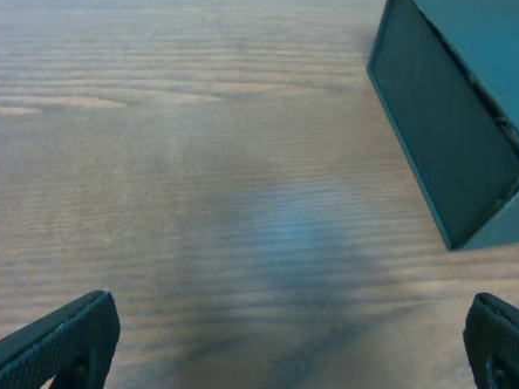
Operator: For alignment with the box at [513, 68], how should the TCP move across and up or down in its own frame?
Robot: right: 12.2 cm; up: 3.6 cm
Operator: Along the approach direction, how far is the box past the fingertips?
Robot: 13.9 cm
